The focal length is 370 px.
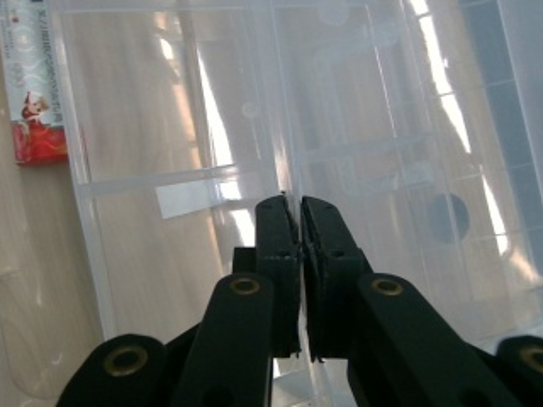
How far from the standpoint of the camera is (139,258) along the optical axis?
0.275 meters

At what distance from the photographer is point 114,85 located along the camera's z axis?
284mm

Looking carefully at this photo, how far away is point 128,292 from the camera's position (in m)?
0.271

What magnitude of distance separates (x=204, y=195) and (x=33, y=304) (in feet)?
0.466

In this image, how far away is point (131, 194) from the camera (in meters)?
0.278

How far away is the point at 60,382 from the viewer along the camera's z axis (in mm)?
251

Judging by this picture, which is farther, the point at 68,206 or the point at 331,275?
the point at 68,206

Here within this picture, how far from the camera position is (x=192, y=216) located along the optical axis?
0.287m

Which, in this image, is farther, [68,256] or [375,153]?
[375,153]

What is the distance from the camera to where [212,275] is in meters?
0.285

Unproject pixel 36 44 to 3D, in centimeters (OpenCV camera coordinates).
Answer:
(-15.9, -10.7, 24.3)

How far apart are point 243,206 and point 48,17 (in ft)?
0.631

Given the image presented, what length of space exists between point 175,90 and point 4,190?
0.474ft

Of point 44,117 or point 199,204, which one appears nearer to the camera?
point 44,117

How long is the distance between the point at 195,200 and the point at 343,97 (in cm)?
15.2

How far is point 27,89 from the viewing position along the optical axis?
0.237 meters

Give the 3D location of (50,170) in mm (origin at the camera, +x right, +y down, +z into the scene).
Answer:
(-160, -24, 261)

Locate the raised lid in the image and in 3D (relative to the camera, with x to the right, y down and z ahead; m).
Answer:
[377, 128], at (0.092, -0.065, 0.322)
